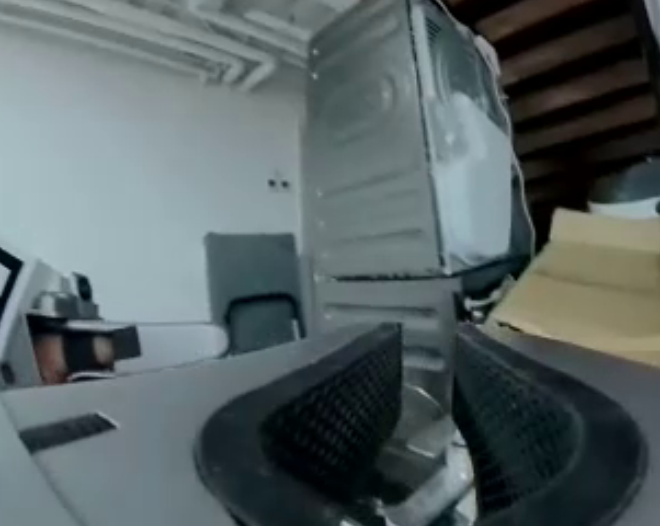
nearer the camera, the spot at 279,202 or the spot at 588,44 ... The spot at 588,44
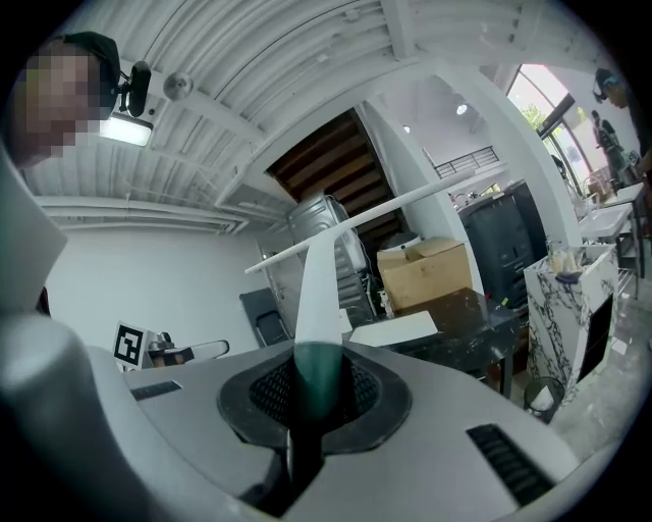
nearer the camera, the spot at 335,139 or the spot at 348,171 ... The spot at 335,139
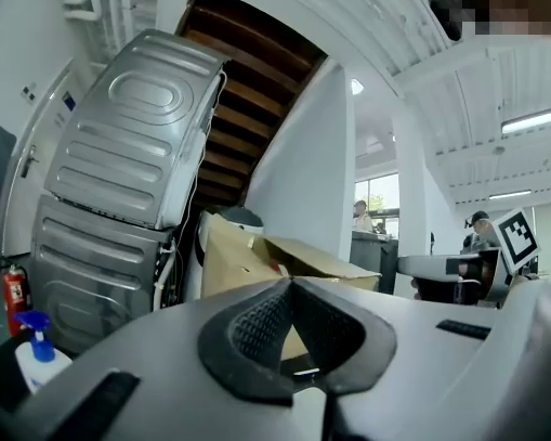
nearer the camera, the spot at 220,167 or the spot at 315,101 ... The spot at 315,101
